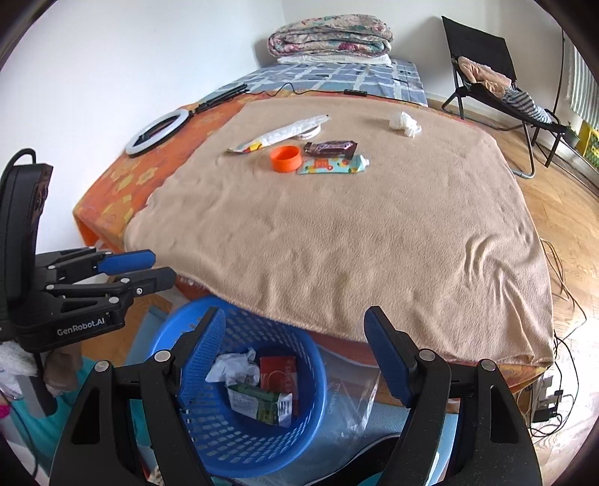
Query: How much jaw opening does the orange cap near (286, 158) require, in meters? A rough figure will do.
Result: 0.05m
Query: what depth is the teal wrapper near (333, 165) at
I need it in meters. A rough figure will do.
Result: 0.31m
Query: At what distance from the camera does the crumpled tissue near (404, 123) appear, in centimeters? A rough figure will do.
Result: 34cm
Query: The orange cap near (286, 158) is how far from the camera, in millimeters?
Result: 337mm
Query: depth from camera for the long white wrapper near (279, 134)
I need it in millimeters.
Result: 368mm
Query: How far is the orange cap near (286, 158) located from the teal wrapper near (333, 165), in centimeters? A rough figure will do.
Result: 8cm
